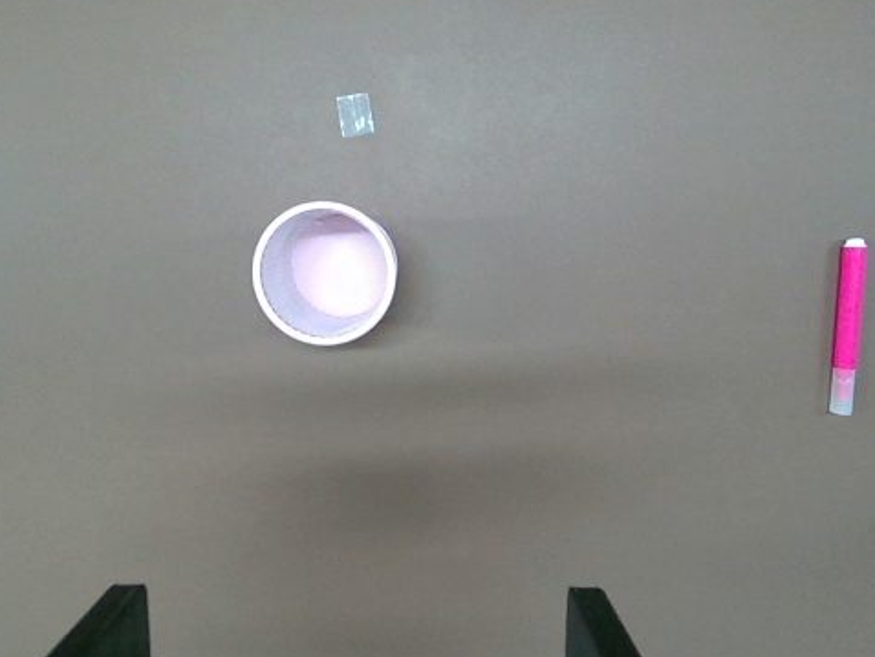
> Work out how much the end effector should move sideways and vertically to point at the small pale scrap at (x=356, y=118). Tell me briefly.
0.025 meters left and 0.187 meters up.
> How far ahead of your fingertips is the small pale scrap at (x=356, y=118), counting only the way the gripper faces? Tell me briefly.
That'd be 0.362 meters.
